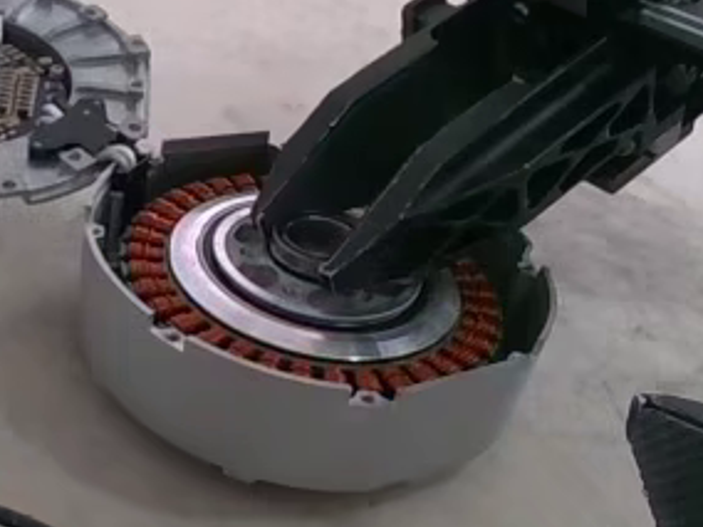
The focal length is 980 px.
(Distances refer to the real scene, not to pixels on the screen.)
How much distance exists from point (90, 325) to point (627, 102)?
103 mm

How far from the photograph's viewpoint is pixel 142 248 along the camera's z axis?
6.95 inches

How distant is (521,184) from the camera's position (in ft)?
0.570

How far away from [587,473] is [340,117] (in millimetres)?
81

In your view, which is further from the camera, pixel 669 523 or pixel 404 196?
pixel 404 196

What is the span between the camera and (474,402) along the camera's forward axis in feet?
0.537

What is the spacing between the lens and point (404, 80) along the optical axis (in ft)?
0.651

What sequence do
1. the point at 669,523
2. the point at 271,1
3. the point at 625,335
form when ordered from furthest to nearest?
the point at 271,1 > the point at 625,335 > the point at 669,523

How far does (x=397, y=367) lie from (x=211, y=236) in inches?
1.77

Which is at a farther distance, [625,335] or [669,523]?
[625,335]

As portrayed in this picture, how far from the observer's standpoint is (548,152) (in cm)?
17.4

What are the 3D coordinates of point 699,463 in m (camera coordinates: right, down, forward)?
(0.031, 0.018, 0.091)

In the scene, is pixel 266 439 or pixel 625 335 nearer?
pixel 266 439

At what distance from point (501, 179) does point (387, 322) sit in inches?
1.21

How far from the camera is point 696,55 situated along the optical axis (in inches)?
6.76

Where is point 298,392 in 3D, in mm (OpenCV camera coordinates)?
(-8, 20, 149)

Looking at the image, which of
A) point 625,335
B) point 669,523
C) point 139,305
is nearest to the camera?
point 669,523

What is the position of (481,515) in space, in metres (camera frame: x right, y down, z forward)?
(0.022, 0.044, 0.170)

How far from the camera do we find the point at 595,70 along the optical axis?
18.1 cm

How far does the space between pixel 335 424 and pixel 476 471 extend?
0.125ft

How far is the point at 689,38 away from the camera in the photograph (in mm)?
172

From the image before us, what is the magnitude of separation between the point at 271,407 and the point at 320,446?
0.036ft

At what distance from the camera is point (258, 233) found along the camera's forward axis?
18.5 cm
